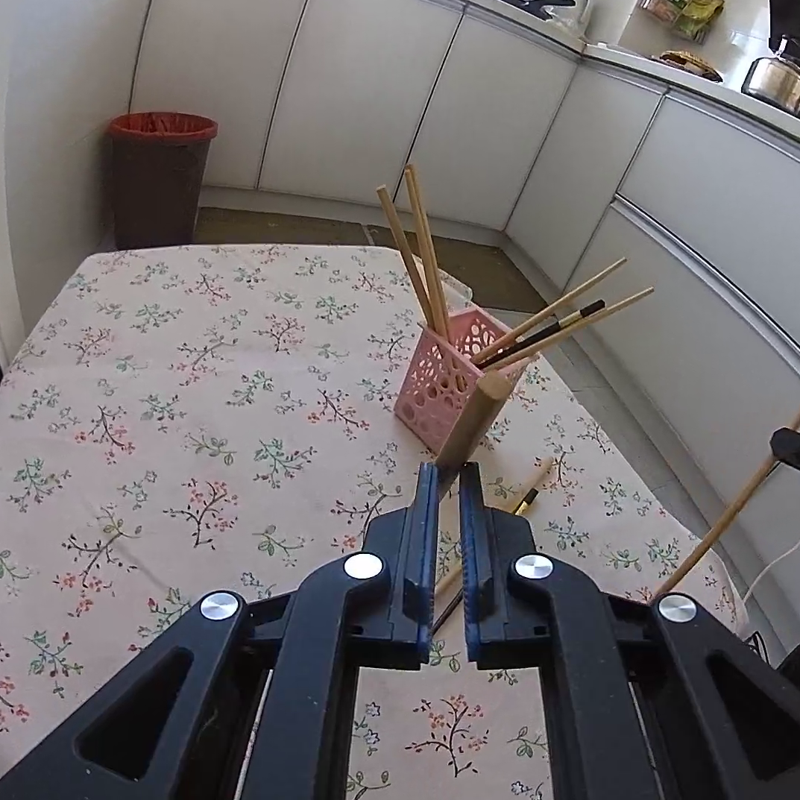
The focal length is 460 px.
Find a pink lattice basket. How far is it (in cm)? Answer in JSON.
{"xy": [441, 376], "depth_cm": 35.8}
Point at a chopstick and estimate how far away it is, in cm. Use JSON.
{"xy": [383, 194], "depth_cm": 29.5}
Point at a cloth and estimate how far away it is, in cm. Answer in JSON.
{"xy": [192, 427], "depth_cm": 31.4}
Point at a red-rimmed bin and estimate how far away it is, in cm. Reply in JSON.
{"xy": [159, 150], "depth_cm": 69.0}
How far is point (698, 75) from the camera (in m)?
1.097
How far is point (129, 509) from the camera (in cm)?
24.1
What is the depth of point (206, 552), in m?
0.246
